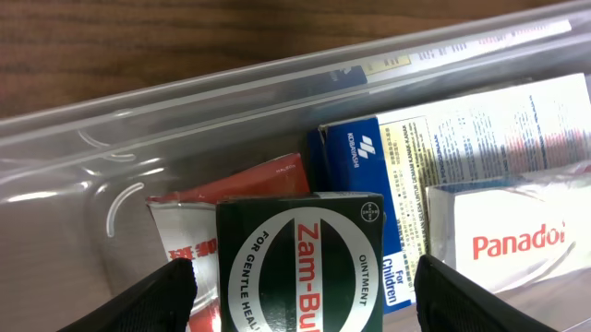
How far must the end effector move forward until its tips are level with the container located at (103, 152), in cm? Round it. Say it as you would aloud.
Seven centimetres.
Checking alignment with the container: does the arm go left or right?
Left.
Depth estimate for the black box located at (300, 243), please. Measure in cm. Round it. Say it as you would aloud.
Eleven centimetres.
